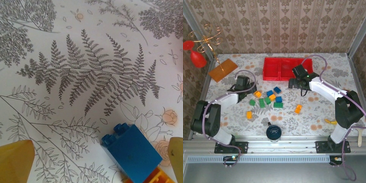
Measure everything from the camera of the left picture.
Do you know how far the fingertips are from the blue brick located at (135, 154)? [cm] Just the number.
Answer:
4.4
